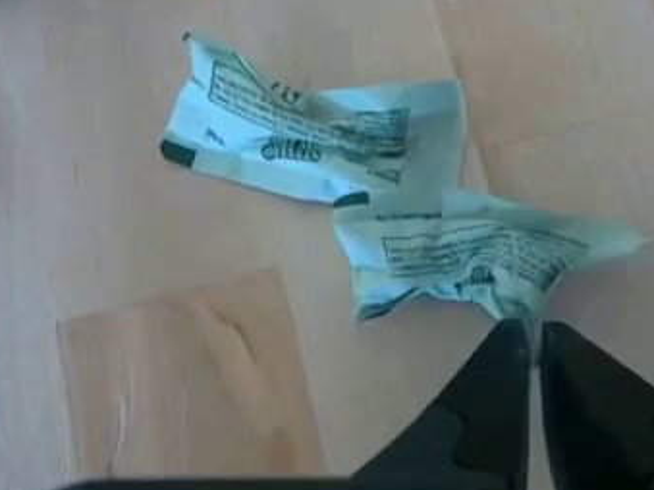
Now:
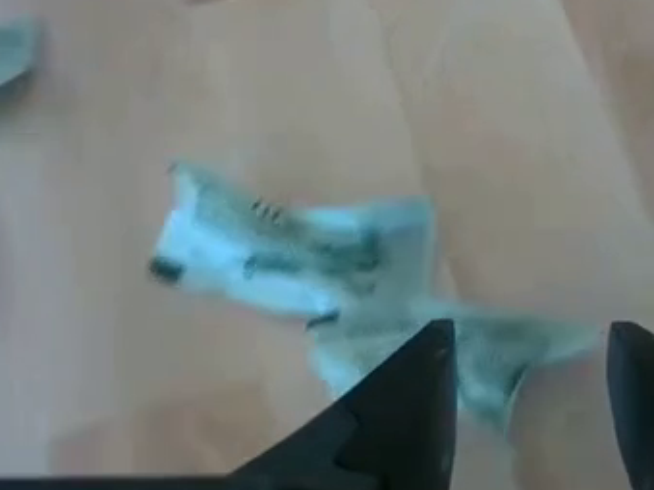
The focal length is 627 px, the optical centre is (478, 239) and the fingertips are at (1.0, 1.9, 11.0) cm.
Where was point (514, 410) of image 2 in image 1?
[549, 306]
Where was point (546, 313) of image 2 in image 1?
[583, 210]
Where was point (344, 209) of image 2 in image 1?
[368, 91]
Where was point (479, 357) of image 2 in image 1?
[513, 256]
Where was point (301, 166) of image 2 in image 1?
[321, 48]
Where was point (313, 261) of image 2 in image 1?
[335, 146]
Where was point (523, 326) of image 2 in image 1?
[559, 229]
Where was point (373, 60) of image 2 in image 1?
out of view
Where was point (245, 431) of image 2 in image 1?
[266, 318]
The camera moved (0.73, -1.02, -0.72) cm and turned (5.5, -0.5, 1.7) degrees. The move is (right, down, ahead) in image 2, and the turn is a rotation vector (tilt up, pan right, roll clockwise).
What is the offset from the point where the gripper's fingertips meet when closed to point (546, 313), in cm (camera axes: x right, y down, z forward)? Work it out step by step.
Match in image 1: (583, 210)
Lens distortion: small
Without the rotation = (583, 210) rotated by (-5.5, 0.5, -1.7) degrees = (589, 267)
Parallax in y = 267 - 313 = -46 px
Pixels from centre = 267 - 239 = 28 px
Depth = (focal length * move down - pixels from centre * move ahead) / parallax = (627 * (-1.02) - 28 * (-0.72)) / (-46) = (-639.54 - (-20.16)) / (-46) = -619.38 / (-46) = 13.5 cm
Right of the camera = (x - centre x) * depth / focal length = (546 - 478) * 13.5 / 627 = 1.5 cm
Down from the camera = (y - centre y) * depth / focal length = (313 - 239) * 13.5 / 627 = 1.6 cm
Offset = (right, down, depth) - fingertips = (1.5, 1.6, 13.5) - (1.0, 1.9, 11.0) = (0.5, -0.3, 2.5) cm
Between the fingers? no
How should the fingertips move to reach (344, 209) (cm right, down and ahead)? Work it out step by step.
Match in image 1: (368, 91)
Lens distortion: small
Without the rotation = (368, 91) rotated by (-5.5, 0.5, -1.7) degrees = (372, 157)
Parallax in y = 157 - 209 = -52 px
Pixels from centre = 157 - 239 = -82 px
Depth = (focal length * move down - pixels from centre * move ahead) / parallax = (627 * (-1.02) - (-82) * (-0.72)) / (-52) = (-639.54 - 59.04) / (-52) = -698.58 / (-52) = 13.4 cm
Right of the camera = (x - centre x) * depth / focal length = (344 - 478) * 13.4 / 627 = -2.9 cm
Down from the camera = (y - centre y) * depth / focal length = (209 - 239) * 13.4 / 627 = -0.6 cm
Offset = (right, down, depth) - fingertips = (-2.9, -0.6, 13.4) - (1.0, 1.9, 11.0) = (-3.9, -2.5, 2.4) cm
Between the fingers? no
